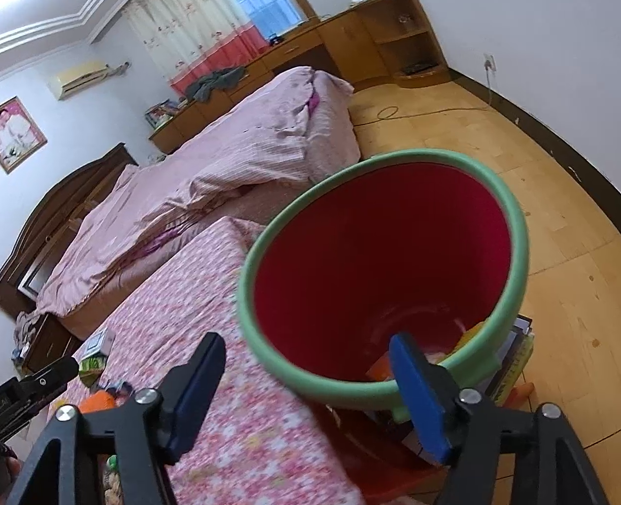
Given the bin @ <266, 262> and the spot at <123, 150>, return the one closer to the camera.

The bin @ <266, 262>.

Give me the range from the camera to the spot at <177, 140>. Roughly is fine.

3.18 metres.

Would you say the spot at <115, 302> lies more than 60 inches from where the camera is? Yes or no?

No.

